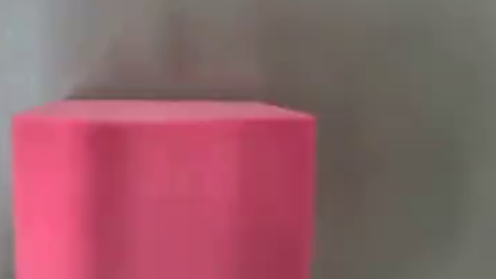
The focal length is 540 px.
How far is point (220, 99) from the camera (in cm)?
16.6
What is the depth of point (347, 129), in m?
0.170
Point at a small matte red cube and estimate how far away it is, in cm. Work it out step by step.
Pixel: (165, 213)
Opposite edges: (15, 246), (311, 246)
Span in pixels = 311 − 15 = 296 px
Actual span ≈ 5.7 cm
Depth = focal length × actual span ÷ span in pixels = 540 × 5.7 ÷ 296 = 10.4 cm
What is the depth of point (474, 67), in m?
0.172
